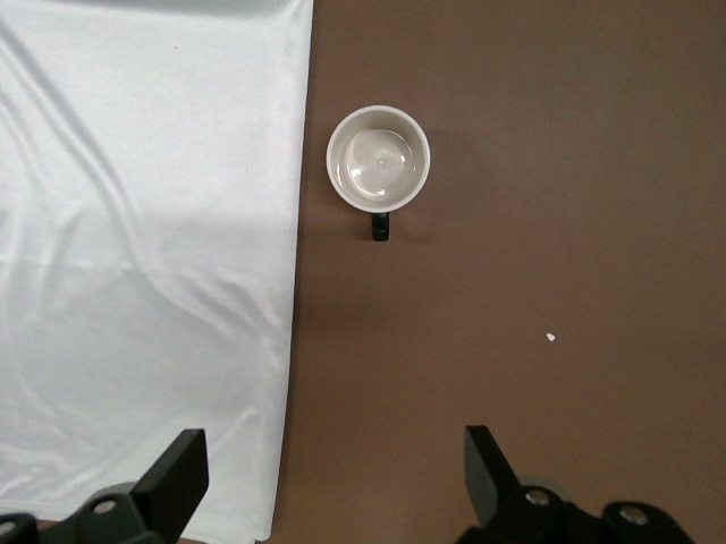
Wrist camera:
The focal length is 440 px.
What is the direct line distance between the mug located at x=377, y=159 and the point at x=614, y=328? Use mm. 331 mm
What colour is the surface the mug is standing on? The surface is brown.
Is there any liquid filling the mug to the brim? No, it isn't full.
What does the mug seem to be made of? It seems to be made of glazed ceramic.
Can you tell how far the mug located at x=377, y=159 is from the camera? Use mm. 480 mm
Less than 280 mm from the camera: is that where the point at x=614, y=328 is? No
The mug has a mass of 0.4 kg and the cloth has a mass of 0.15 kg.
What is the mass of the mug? 0.4 kg
